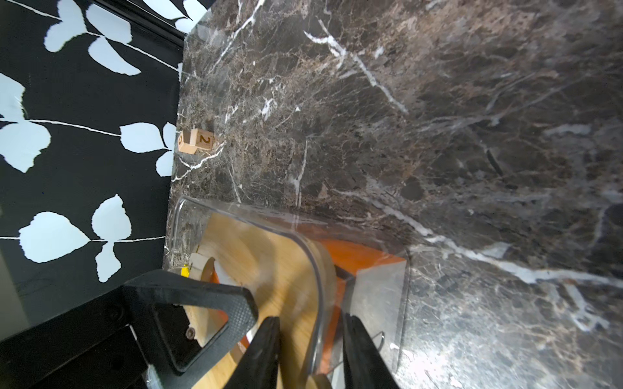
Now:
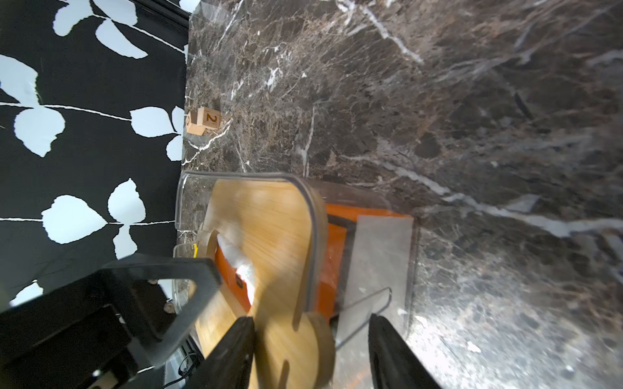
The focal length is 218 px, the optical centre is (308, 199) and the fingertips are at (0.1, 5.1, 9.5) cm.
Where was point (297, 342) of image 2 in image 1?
out of view
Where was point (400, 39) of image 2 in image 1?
[387, 88]
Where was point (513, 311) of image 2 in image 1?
[490, 349]
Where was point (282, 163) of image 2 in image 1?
[275, 190]
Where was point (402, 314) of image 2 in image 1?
[393, 349]
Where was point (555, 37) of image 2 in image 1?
[518, 106]
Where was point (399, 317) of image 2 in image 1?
[391, 351]
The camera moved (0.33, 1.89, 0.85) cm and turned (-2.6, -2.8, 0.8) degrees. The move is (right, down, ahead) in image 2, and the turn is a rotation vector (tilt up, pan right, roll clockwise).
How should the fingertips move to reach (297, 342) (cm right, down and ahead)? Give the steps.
Same point in image 1: out of view, so can't triangulate
Depth ≈ 7.6 cm
Right of the camera ≈ -0.4 cm
Down from the camera ≈ 4.6 cm
Offset = (right, down, depth) - fingertips = (-0.4, 4.6, 7.6) - (0.1, 5.1, 9.5) = (-0.5, -0.5, -1.9) cm
Between the fingers? maybe
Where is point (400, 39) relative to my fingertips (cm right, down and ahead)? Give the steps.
Same point in image 1: (387, 88)
Lens distortion: small
Without the rotation = (387, 88) rotated by (2.6, 2.8, -0.8) degrees = (400, 72)
Disparity in y = 72 - 39 = 33 px
Pixels from centre = 72 - 199 = -127 px
Depth = (focal length × move down - pixels from centre × move ahead) / disparity = (218 × 1.89 - (-127) × 0.85) / 33 = (412.02 - (-107.95)) / 33 = 519.97 / 33 = 15.8 cm
Right of the camera ≈ 6.7 cm
Down from the camera ≈ -10.9 cm
Offset = (right, down, depth) - fingertips = (6.7, -10.9, 15.8) - (0.1, 5.1, 9.5) = (6.6, -16.0, 6.3) cm
Between the fingers? no
